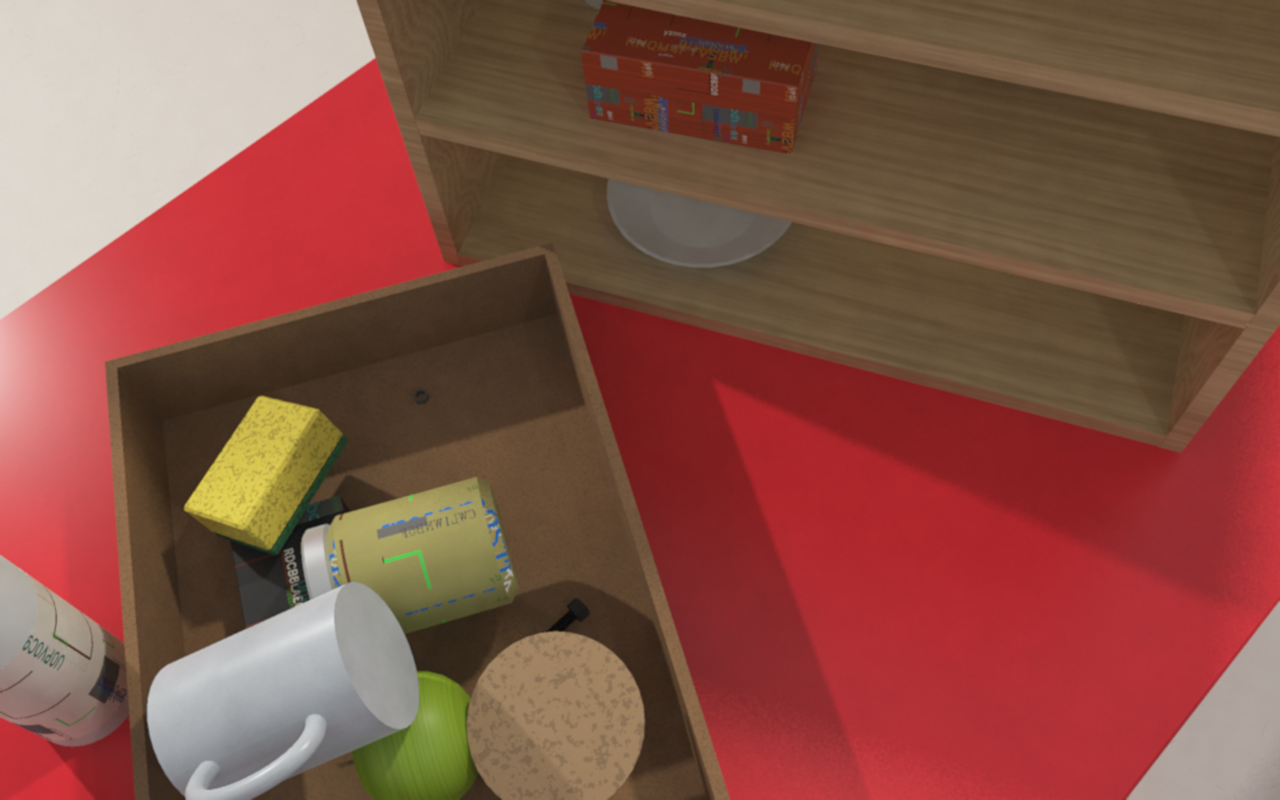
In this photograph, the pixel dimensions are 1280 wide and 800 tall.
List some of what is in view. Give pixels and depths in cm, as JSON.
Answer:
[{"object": "bolt", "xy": [570, 616], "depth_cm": 72.0}, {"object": "mug", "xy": [283, 696], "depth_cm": 57.0}]

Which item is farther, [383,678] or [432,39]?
[432,39]

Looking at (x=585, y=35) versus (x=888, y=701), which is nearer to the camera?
(x=888, y=701)

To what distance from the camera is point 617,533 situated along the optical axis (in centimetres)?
75.5

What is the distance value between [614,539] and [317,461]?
193 mm

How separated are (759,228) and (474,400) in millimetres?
239

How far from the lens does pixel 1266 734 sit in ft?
5.035

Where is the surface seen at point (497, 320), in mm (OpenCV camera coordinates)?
(-101, -56, 827)

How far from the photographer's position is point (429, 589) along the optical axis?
2.137 feet

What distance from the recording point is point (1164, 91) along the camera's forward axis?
52.9 centimetres

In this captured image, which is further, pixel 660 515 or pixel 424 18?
pixel 660 515

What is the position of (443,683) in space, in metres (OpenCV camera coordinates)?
(-0.109, 0.158, 0.650)

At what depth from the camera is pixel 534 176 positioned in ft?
2.925

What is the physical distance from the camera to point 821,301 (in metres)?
0.821

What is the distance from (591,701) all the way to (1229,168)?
478mm

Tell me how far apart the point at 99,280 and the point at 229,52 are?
1551 mm

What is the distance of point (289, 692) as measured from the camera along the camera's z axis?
569 millimetres

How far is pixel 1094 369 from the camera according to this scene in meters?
0.783
